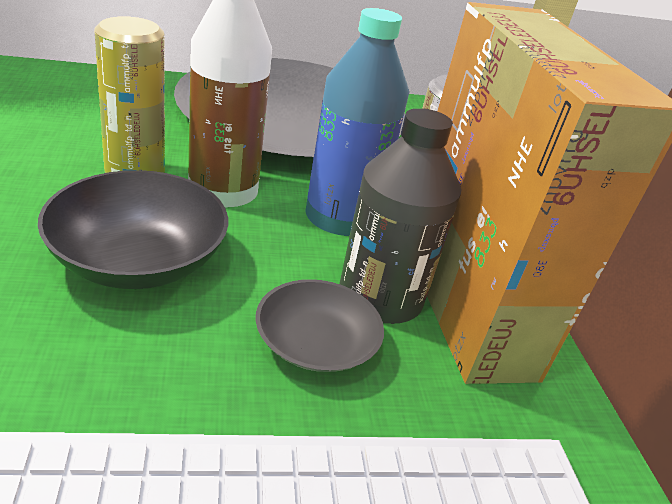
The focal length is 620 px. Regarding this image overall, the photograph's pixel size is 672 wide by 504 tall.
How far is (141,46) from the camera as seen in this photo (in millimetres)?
462

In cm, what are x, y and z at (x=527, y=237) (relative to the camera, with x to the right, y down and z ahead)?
(10.4, -0.8, 34.2)

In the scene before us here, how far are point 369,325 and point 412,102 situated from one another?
0.45 m

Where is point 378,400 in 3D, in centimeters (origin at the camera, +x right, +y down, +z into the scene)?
(2.7, 9.3, 38.9)

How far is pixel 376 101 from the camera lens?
0.46 metres

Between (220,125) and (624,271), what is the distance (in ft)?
2.33

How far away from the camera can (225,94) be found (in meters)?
0.47

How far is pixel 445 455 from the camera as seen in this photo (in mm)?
343

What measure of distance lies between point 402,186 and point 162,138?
0.799 feet

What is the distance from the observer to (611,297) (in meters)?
0.97

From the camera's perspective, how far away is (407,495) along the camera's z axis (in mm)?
323

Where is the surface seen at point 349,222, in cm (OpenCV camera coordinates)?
(1.1, -2.5, 52.0)

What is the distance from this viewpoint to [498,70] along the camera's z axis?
1.239 feet

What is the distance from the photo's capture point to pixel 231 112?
481 mm

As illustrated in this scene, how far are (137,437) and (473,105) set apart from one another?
0.29 m

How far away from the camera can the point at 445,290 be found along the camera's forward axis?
0.45 m

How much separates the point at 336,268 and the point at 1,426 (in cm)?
25.8
